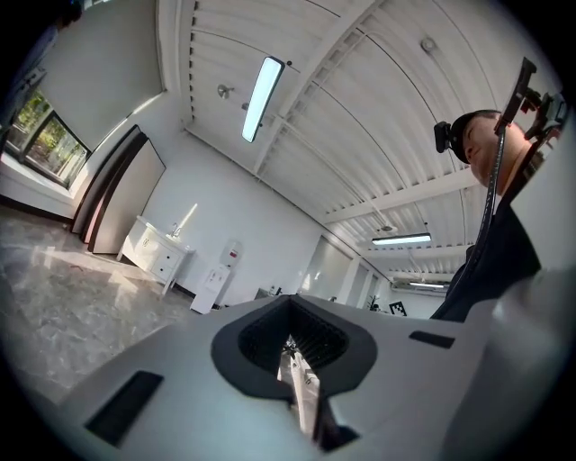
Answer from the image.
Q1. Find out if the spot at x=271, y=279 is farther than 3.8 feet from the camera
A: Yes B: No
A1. A

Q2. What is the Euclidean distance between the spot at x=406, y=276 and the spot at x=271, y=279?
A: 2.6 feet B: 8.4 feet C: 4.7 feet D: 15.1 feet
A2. D

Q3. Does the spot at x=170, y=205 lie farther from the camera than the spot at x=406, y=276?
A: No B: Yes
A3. A

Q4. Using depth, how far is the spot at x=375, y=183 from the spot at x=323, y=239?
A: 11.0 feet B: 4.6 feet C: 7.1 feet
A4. C

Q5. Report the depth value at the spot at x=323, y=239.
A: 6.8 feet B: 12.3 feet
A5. B

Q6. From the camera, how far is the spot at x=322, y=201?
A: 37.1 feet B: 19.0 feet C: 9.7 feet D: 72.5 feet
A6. C

